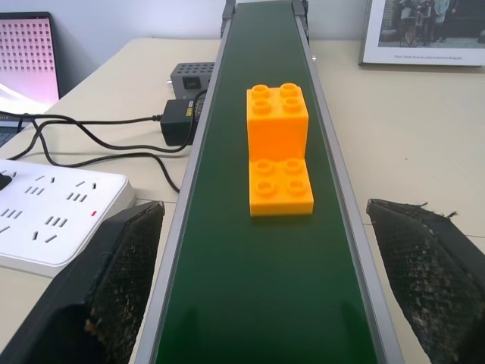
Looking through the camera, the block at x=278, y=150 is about 154mm away.
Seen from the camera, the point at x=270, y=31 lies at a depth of 367mm.
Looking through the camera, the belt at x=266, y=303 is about 115mm away.
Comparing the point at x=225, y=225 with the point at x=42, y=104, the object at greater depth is the point at x=42, y=104.
